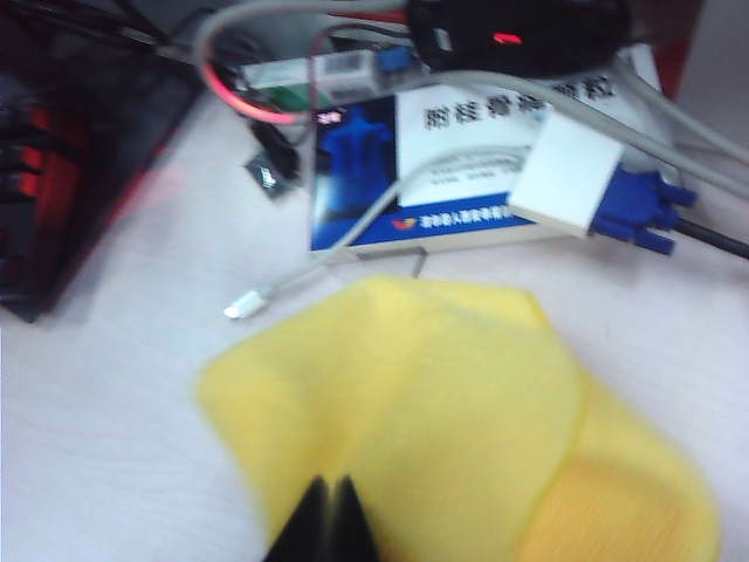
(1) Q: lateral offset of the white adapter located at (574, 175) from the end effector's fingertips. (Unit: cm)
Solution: 9.7 centimetres right
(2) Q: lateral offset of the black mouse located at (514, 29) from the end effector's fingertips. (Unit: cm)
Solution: 7.1 centimetres right
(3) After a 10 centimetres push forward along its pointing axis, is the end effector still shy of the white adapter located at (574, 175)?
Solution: Yes
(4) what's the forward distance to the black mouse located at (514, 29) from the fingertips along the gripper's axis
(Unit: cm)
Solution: 23.3 centimetres
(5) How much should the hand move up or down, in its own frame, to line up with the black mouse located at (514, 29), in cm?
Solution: 4.8 centimetres up
